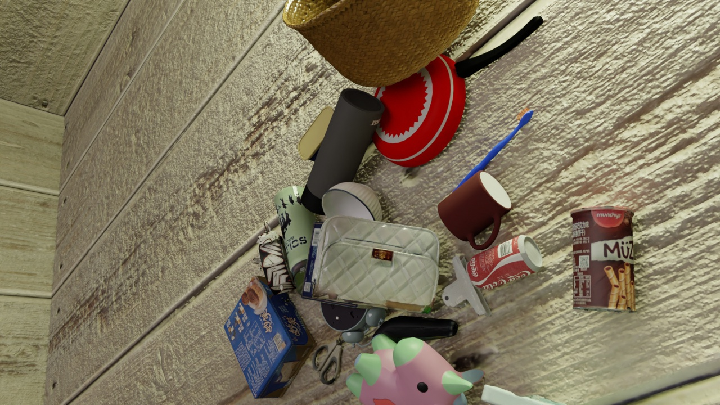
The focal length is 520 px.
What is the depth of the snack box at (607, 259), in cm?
62.2
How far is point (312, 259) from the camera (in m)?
0.888
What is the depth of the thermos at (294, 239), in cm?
105.7
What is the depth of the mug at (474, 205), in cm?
75.9
